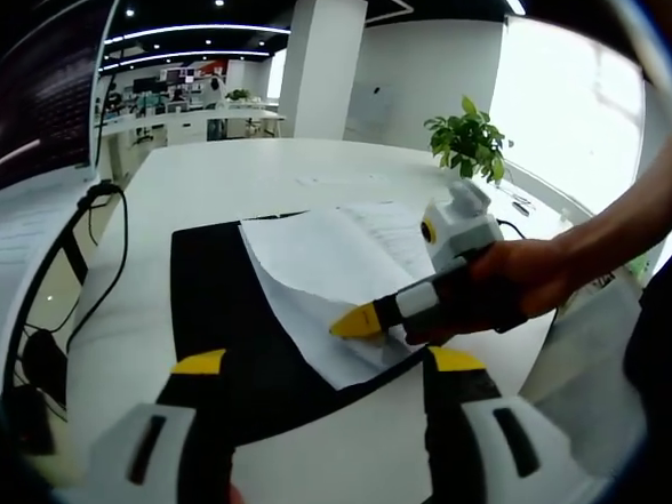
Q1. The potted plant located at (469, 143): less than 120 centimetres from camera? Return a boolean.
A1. true

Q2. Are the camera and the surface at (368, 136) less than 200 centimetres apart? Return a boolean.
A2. false

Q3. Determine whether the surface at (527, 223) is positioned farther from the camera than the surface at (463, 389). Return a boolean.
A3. true

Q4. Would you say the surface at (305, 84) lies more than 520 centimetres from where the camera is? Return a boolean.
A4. false

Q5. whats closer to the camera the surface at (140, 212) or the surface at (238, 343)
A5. surface at (238, 343)

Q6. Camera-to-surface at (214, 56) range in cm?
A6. 472.1

